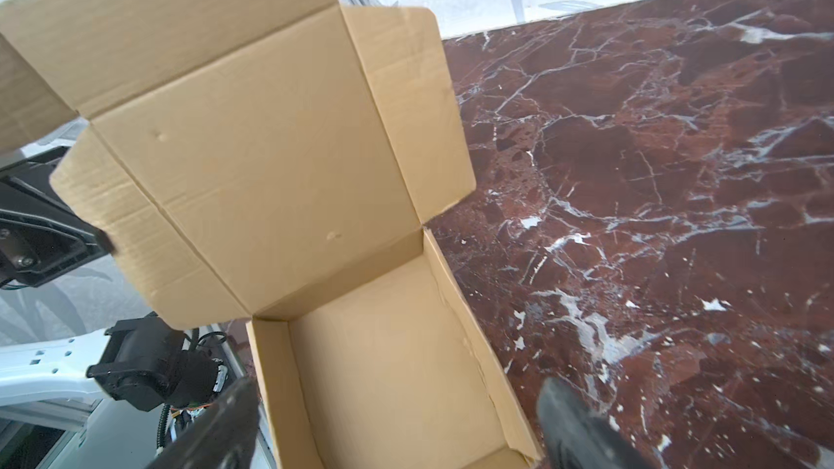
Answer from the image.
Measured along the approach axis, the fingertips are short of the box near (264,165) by 0.12 m.
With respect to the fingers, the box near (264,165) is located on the left.
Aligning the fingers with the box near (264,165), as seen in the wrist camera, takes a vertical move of 0.02 m up.
